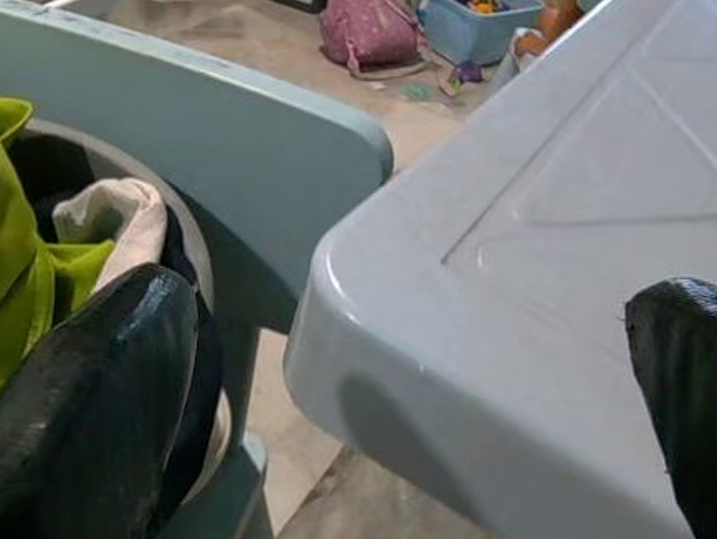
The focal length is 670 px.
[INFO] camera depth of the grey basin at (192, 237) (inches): 14.8
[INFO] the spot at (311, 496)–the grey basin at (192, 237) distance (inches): 25.3
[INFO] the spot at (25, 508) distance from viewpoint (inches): 2.3
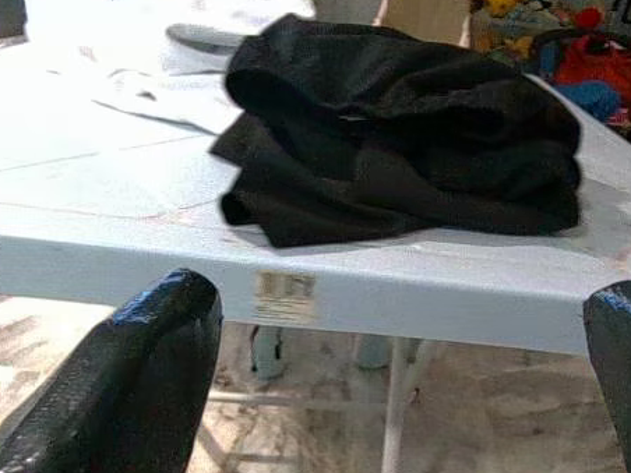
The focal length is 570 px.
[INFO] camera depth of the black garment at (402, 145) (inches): 14.3
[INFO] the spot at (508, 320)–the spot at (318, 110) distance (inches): 7.1
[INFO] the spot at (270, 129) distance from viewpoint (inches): 14.9
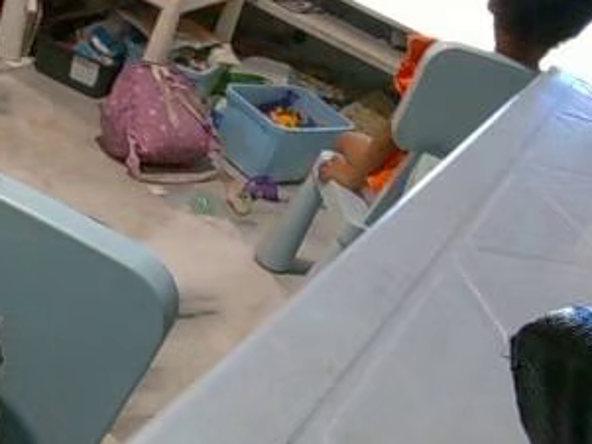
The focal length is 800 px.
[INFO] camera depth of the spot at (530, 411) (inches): 4.1
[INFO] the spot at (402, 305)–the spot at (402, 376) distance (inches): 1.5
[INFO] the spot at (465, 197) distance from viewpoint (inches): 14.5
